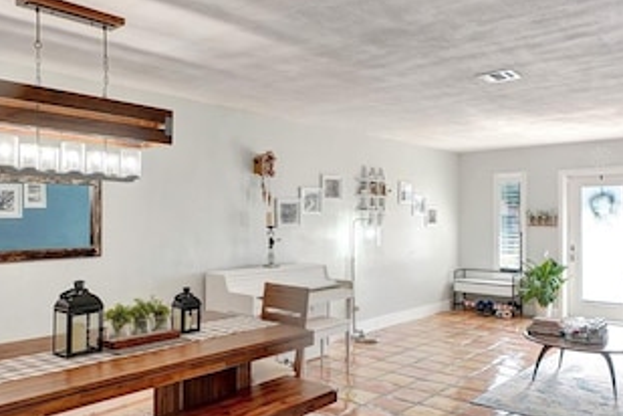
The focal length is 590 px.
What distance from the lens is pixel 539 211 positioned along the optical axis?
813cm

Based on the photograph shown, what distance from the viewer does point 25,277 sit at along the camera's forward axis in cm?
376

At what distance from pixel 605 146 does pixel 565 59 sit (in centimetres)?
446

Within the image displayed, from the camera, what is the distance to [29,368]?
2.43 m

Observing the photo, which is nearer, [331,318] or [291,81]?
[291,81]

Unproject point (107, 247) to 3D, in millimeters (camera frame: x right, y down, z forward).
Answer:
(-1494, 288, 4230)

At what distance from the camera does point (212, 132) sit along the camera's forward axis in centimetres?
510

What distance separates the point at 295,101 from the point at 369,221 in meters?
2.48

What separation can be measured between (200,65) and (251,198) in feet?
6.22

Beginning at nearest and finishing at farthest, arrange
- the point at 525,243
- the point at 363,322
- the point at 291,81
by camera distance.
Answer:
the point at 291,81, the point at 363,322, the point at 525,243

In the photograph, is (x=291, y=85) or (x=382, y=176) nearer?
(x=291, y=85)

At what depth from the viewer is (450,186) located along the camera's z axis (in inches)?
344

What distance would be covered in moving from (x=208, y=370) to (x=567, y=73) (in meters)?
3.11

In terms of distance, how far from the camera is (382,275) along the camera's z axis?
732 cm

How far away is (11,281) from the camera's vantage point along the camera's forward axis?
3.69 m

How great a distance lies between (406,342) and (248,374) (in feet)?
11.7

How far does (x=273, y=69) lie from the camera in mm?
3922

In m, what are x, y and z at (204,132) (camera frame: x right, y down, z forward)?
(-0.93, -0.65, 5.02)

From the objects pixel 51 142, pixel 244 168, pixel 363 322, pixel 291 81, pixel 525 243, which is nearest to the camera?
pixel 51 142

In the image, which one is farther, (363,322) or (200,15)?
(363,322)

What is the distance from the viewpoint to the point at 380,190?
715 cm

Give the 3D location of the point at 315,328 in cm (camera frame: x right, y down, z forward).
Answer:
(2, 104, 507)

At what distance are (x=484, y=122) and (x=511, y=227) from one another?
9.32ft
